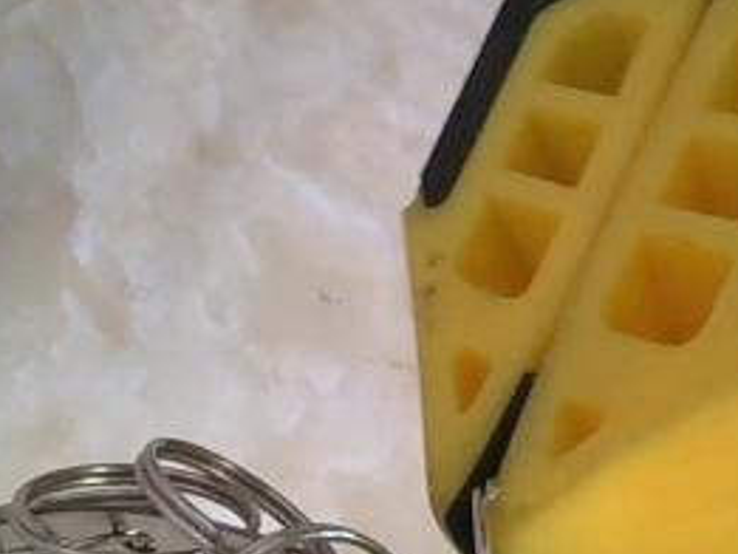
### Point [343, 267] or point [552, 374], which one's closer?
point [552, 374]

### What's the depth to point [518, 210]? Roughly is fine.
115 millimetres

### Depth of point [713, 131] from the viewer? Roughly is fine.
102 millimetres

